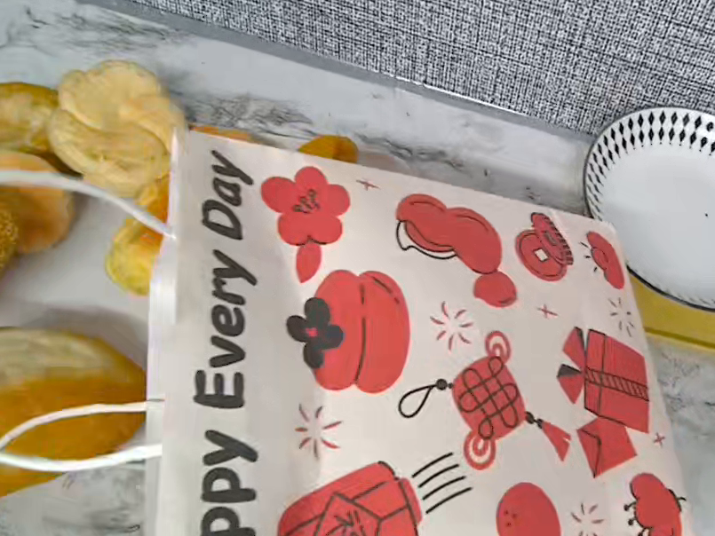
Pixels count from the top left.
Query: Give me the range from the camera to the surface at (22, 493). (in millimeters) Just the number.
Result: 431
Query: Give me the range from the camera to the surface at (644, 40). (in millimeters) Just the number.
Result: 492
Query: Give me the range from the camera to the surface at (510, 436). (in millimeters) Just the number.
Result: 238
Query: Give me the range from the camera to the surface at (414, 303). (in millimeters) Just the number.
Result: 259
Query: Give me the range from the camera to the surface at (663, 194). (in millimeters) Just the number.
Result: 505
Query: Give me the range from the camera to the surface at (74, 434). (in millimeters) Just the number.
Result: 389
